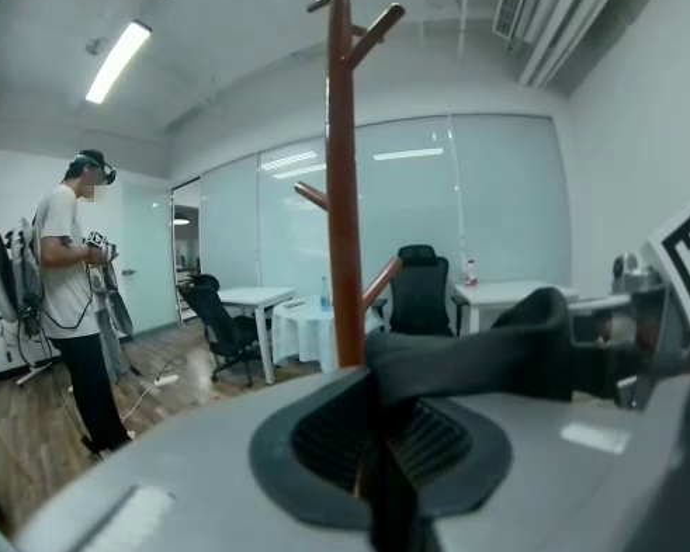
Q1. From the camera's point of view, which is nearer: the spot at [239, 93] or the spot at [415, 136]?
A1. The spot at [415, 136], I think.

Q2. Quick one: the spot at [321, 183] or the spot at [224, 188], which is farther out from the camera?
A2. The spot at [224, 188], by depth.

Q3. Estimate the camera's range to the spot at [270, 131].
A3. 2.25 metres, roughly.

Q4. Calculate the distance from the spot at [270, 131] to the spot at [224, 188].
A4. roughly 0.98 metres

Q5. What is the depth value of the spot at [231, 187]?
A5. I'd say 2.53 metres.

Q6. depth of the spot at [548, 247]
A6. Maybe 1.46 metres.

